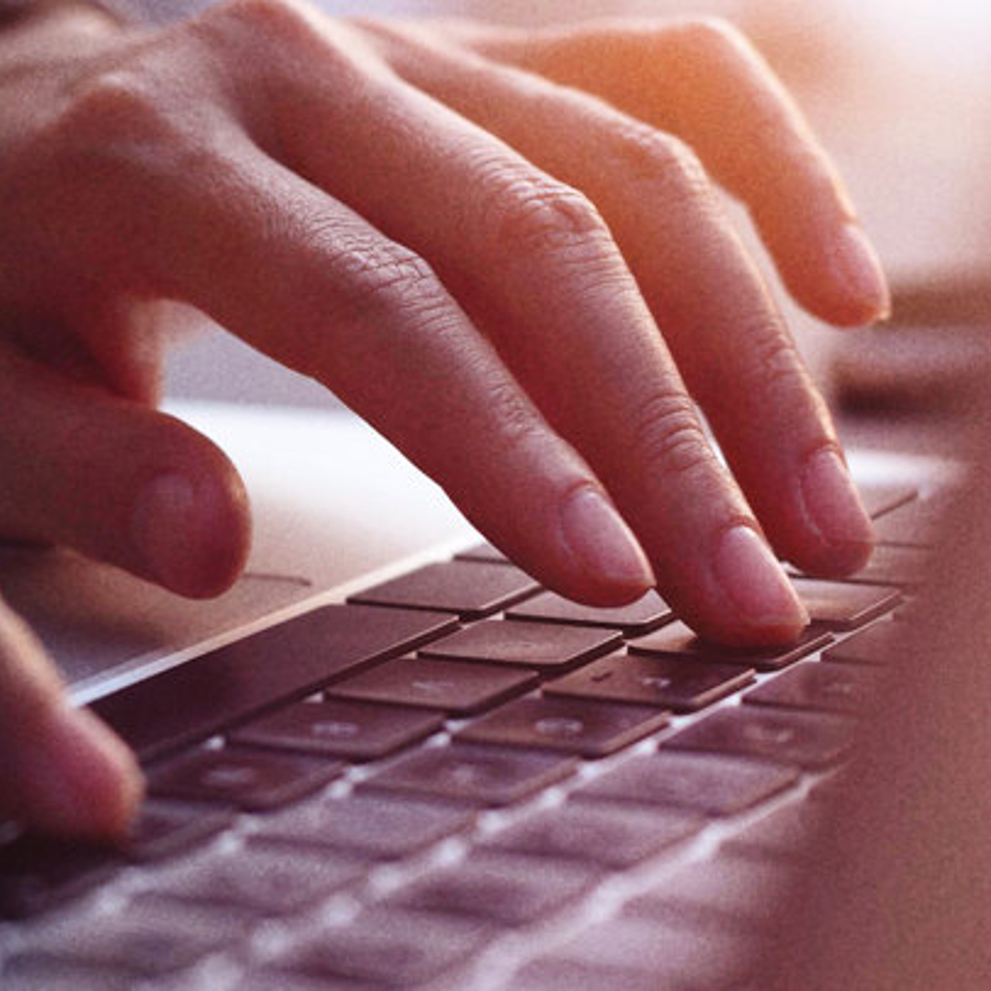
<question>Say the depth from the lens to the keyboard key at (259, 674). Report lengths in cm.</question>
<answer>43.6 cm</answer>
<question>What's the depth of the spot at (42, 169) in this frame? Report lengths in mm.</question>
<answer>574 mm</answer>
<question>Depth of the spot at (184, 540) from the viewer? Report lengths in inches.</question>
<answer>19.6 in</answer>
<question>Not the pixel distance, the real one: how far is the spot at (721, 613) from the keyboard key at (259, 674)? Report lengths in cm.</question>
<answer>7.0 cm</answer>
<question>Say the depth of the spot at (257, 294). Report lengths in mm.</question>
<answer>536 mm</answer>
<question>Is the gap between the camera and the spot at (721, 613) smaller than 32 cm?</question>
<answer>nope</answer>
